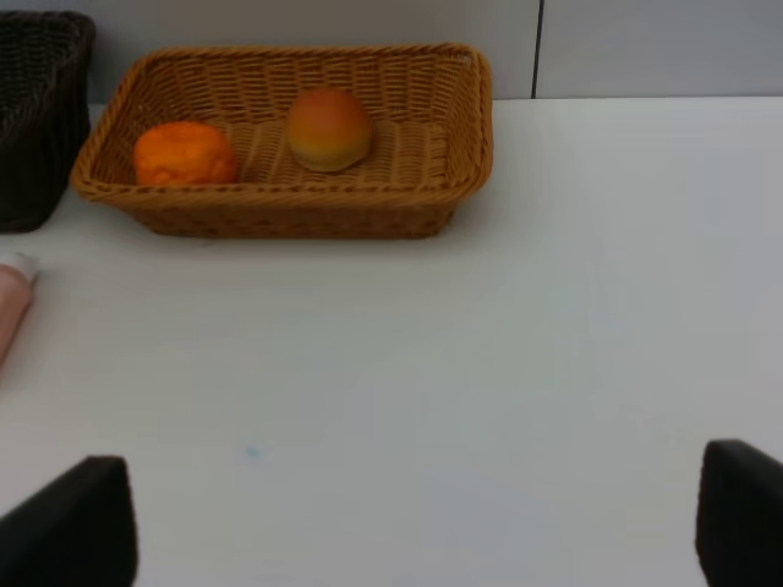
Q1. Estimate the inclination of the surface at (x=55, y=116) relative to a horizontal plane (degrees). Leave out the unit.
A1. 68

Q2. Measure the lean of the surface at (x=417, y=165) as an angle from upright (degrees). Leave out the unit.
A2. 89

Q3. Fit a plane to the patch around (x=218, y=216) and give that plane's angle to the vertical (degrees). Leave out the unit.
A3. 28

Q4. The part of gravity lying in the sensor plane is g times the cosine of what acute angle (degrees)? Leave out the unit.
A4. 47

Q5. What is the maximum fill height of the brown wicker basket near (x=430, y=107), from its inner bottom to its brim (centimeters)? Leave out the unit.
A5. 5.9

